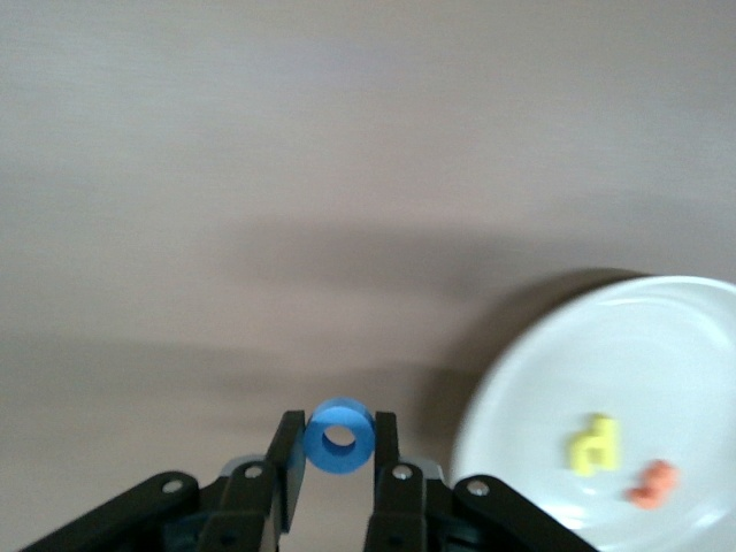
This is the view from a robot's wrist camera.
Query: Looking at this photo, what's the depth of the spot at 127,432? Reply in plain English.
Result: The estimated depth of the spot at 127,432 from the camera is 225 mm.
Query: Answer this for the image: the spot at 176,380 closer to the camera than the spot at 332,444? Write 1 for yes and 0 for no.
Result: 0
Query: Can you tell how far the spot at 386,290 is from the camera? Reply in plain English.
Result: The distance from the camera to the spot at 386,290 is 222 mm.
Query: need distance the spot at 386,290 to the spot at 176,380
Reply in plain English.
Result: The vector from the spot at 386,290 to the spot at 176,380 has a length of 114 mm.
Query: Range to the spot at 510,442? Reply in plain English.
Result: In camera coordinates, the spot at 510,442 has a depth of 241 mm.
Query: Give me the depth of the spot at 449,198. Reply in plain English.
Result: In this image, the depth of the spot at 449,198 is roughly 215 mm.
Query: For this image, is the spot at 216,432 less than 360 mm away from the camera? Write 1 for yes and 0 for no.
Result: 1
